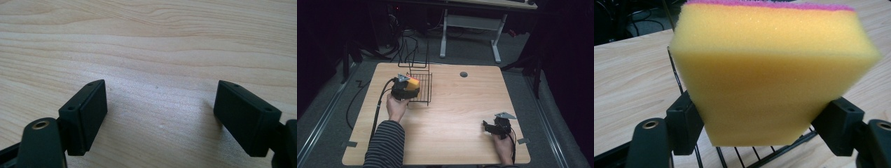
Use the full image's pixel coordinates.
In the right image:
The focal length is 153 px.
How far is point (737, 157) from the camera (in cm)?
18.8
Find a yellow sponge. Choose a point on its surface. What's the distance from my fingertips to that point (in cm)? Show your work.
Where the fingertips would meet: pixel (755, 94), depth ~ 11.4 cm
Yellow sponge: pixel (769, 73), depth ~ 4.9 cm
Forward = object depth - fingertip depth = 4.9 - 11.4 = -6.5 cm
Right of the fingertips ~ -0.1 cm
Down from the fingertips ~ -1.1 cm
Total distance = sqrt(forward**2 + right**2 + down**2) = sqrt((-6.5)**2 + (-0.1)**2 + (-1.1)**2) = 6.6 cm
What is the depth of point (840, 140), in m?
0.069
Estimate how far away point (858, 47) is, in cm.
4.4
